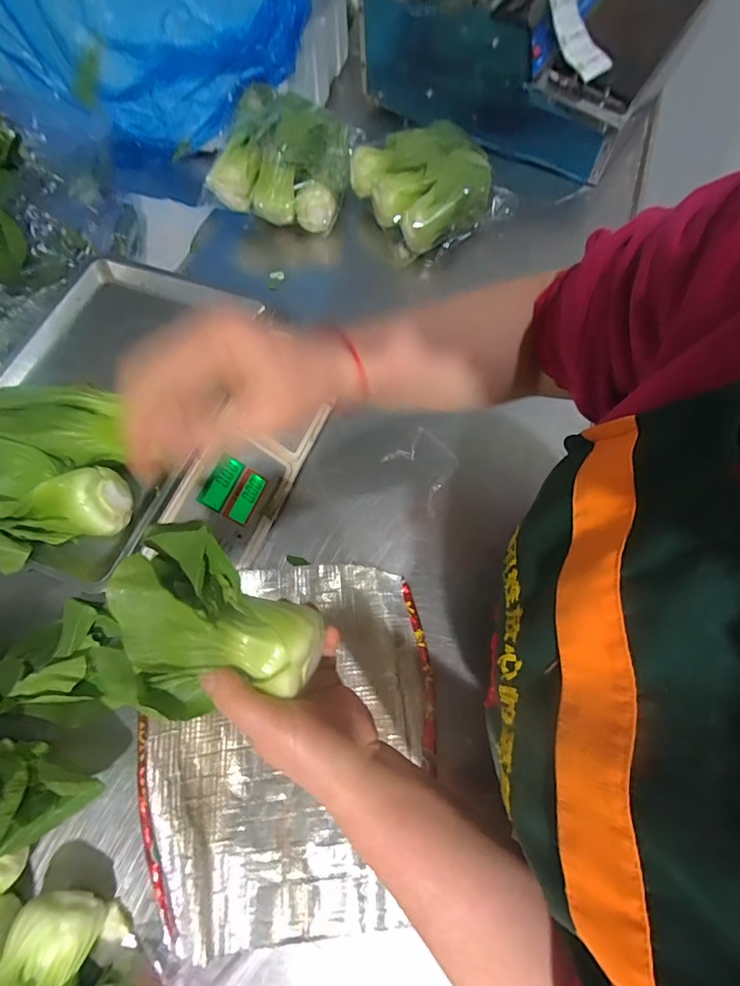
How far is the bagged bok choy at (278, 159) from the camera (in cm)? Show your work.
Edge pixels: (226, 138), (349, 182)
Real span ~ 19.4 cm
Span in pixels = sqrt((349 - 226)**2 + (182 - 138)**2) = 131 px
Focal length ~ 450 px
Distance = focal length * real span / span in pixels = 450 * 19.4 / 131 = 66.6 cm
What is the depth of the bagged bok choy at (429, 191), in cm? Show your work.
Edge pixels: (372, 213), (489, 161)
Real span ~ 18.7 cm
Span in pixels = sqrt((489 - 372)**2 + (213 - 161)**2) = 128 px
Distance = focal length * real span / span in pixels = 450 * 18.7 / 128 = 65.7 cm
